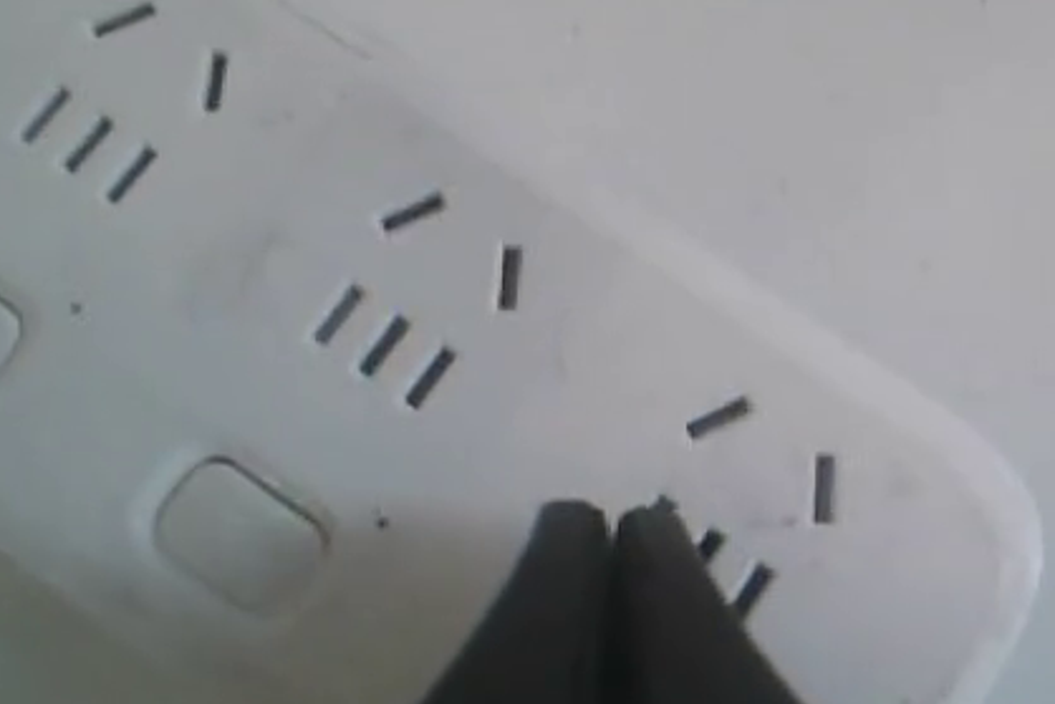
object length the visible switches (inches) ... 0.8
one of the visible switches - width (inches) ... 0.5
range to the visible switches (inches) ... 6.0
